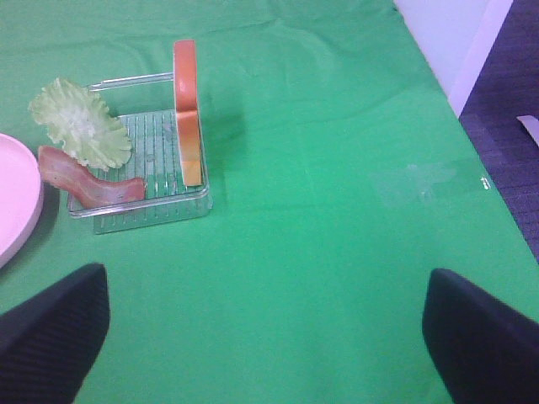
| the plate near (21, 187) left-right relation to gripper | left |
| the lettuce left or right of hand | left |
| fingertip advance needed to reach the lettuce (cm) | 36 |
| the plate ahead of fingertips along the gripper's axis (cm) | 32 |
